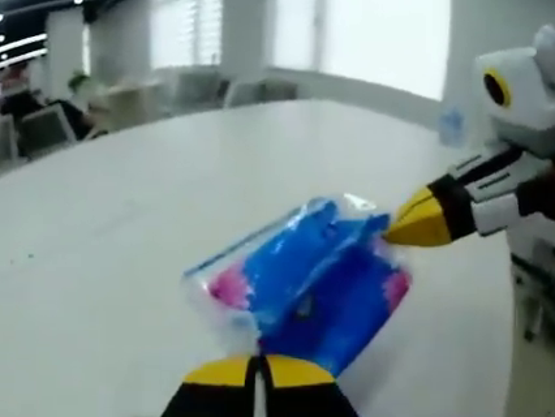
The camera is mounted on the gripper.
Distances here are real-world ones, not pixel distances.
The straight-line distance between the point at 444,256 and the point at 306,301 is 33.7 cm.
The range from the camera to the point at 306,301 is 14.4 cm.
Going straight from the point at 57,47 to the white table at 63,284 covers 558.5 cm.
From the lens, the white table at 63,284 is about 25.2 cm away.
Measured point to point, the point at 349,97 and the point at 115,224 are 226.0 cm apart.
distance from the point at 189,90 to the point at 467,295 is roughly 251.6 cm
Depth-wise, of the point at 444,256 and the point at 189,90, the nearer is the point at 444,256.
